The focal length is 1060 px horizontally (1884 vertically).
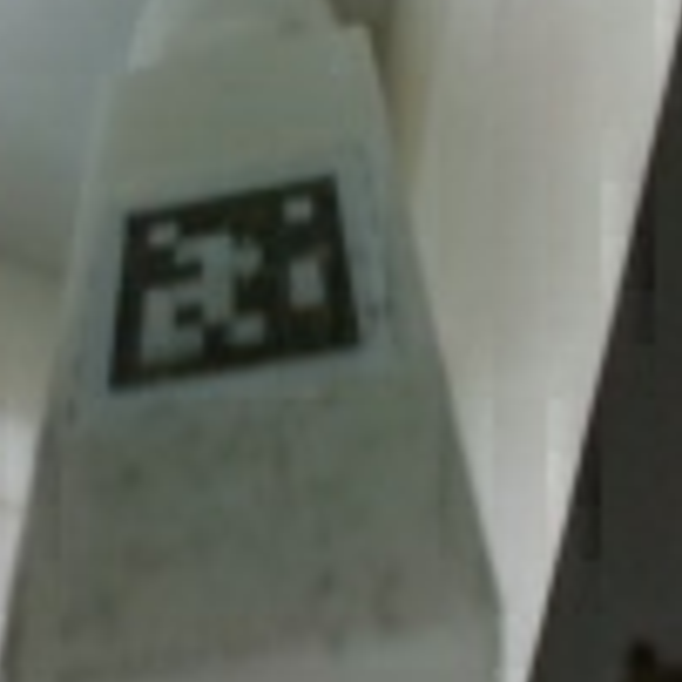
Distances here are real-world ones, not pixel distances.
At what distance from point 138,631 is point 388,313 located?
0.092ft

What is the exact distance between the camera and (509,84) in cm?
12.8

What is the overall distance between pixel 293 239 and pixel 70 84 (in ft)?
0.221

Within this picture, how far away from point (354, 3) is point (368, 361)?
7.5 centimetres

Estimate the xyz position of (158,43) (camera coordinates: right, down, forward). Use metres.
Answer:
(-0.024, -0.022, 0.136)

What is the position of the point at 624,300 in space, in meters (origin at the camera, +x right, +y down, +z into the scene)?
(0.043, -0.004, 0.168)

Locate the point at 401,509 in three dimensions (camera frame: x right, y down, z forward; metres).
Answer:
(0.004, 0.006, 0.070)

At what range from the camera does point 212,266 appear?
3.61 inches

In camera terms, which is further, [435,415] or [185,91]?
[185,91]

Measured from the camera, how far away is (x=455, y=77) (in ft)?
0.417

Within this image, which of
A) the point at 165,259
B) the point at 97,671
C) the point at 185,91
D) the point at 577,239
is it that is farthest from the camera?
the point at 577,239

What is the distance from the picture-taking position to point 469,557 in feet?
0.223

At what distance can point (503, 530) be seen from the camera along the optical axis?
0.143 m

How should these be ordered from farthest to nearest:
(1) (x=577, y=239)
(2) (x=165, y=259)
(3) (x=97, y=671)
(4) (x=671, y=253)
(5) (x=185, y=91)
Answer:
(4) (x=671, y=253) → (1) (x=577, y=239) → (5) (x=185, y=91) → (2) (x=165, y=259) → (3) (x=97, y=671)

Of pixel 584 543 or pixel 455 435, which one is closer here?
pixel 455 435

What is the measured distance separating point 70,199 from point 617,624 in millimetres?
97

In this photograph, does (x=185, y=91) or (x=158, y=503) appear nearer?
(x=158, y=503)

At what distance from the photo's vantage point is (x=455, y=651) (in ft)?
0.212

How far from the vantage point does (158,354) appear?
0.274ft

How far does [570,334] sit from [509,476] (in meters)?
0.013

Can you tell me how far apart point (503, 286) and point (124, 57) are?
56mm

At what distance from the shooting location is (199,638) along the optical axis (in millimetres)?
65

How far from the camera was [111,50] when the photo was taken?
148 millimetres
